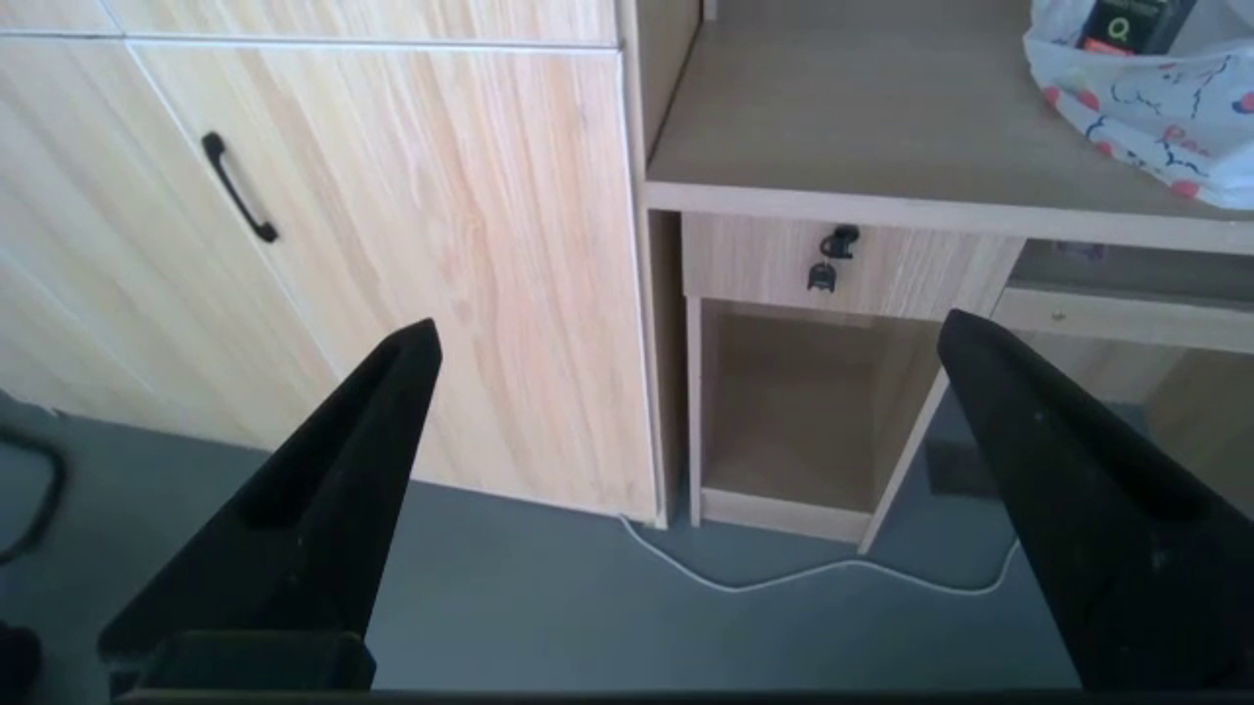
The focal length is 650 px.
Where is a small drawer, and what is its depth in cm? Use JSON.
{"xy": [921, 273], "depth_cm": 57.1}
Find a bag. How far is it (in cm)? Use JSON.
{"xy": [1160, 108], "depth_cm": 49.1}
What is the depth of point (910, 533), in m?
1.045
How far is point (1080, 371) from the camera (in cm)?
112.7
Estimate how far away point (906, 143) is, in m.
0.557
